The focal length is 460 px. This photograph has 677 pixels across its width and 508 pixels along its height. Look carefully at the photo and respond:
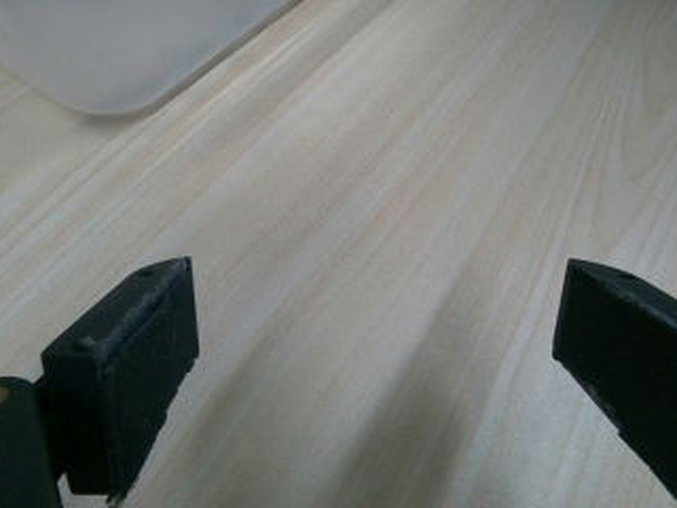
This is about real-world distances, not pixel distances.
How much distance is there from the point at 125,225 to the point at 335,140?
0.249 feet

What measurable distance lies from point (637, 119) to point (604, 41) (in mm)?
50

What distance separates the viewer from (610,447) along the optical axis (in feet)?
0.41

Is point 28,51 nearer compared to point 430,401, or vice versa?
point 430,401

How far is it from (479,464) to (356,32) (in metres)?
0.17

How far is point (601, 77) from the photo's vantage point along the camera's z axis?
200mm

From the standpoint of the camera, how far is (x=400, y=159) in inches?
6.47

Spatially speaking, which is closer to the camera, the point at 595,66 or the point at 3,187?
the point at 3,187

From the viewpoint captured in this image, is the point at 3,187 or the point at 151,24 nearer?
the point at 3,187

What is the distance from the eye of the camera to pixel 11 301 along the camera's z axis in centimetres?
12.5

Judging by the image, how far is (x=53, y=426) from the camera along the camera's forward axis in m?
0.06

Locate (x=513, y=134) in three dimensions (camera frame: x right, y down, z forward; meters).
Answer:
(0.067, -0.046, 0.177)

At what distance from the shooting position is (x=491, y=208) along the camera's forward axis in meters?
0.16

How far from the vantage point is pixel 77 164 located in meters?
0.15

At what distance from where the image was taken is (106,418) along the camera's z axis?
0.202 ft

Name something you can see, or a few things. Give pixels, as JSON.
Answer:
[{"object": "clear tray", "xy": [115, 51]}]

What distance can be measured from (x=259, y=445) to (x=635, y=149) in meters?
0.18

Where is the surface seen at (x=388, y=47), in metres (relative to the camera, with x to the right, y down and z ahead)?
(0.021, -0.087, 0.194)
